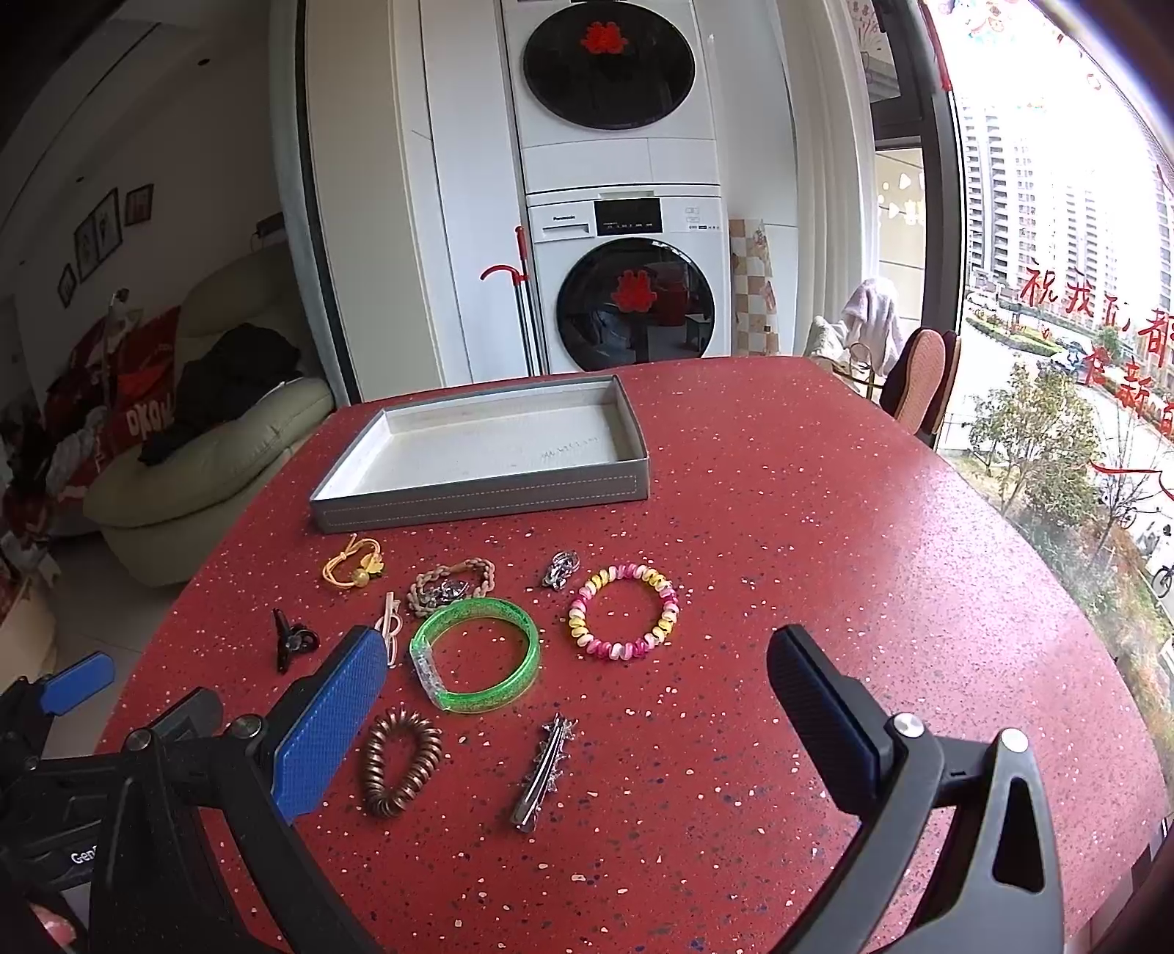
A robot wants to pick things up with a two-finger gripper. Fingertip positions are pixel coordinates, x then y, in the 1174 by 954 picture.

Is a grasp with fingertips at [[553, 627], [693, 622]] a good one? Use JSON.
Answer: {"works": true}

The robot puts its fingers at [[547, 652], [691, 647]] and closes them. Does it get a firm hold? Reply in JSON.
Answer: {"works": false, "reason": "slips"}

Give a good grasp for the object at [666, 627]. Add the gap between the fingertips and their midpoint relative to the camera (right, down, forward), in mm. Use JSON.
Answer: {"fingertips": [[553, 617], [695, 607]], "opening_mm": 85, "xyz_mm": [29, 66, 261]}

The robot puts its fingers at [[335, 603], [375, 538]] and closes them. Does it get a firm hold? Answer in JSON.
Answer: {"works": true}

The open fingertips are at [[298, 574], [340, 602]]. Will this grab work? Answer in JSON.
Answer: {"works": false, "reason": "slips"}

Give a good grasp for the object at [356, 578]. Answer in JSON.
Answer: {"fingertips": [[317, 590], [395, 548]]}

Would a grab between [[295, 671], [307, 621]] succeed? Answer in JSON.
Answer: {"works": true}

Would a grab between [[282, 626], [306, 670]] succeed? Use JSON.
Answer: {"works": true}

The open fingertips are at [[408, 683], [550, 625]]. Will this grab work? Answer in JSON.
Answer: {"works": true}

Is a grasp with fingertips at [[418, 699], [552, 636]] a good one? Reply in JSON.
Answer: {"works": true}

